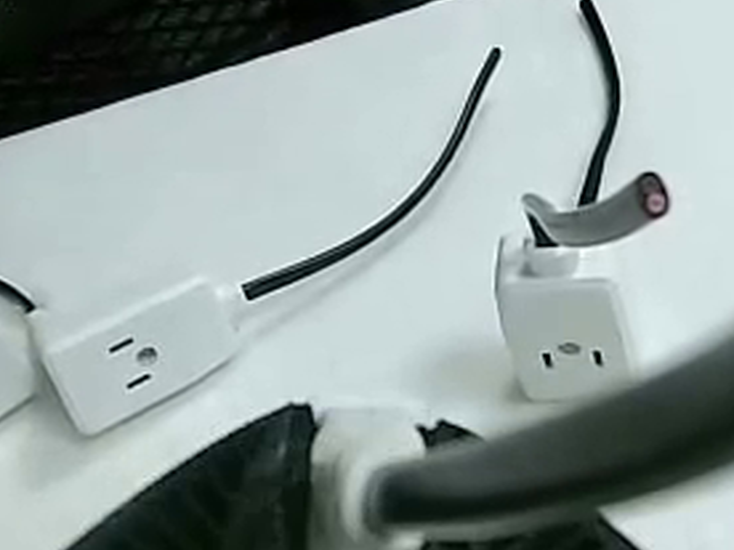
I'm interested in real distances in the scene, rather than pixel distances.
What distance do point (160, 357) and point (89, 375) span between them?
0.76 inches

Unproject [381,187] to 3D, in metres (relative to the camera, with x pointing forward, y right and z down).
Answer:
(0.380, 0.005, -0.028)

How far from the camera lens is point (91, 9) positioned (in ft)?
2.210

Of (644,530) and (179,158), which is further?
(179,158)

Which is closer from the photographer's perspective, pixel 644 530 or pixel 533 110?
pixel 644 530

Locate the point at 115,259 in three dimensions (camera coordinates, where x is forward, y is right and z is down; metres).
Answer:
(0.393, -0.082, -0.005)

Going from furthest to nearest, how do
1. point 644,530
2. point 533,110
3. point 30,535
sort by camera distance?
point 533,110 → point 30,535 → point 644,530

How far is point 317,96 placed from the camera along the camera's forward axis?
429 millimetres

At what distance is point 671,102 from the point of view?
37.1cm

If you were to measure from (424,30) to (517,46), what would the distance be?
0.041m

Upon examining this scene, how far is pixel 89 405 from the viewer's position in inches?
12.62

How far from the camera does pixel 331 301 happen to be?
34.8cm

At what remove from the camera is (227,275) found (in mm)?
371

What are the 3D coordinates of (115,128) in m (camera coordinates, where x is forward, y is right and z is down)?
(0.451, -0.094, -0.055)

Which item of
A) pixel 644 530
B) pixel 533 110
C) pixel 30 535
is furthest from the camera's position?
pixel 533 110

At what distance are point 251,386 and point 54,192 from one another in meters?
0.142

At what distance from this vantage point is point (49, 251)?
40.8 centimetres

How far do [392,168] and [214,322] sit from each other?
0.089 m

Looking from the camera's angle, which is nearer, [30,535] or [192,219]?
[30,535]

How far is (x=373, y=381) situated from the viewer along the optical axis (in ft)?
1.050

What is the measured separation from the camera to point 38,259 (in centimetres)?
40.6

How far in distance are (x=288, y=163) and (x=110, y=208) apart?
0.211 ft
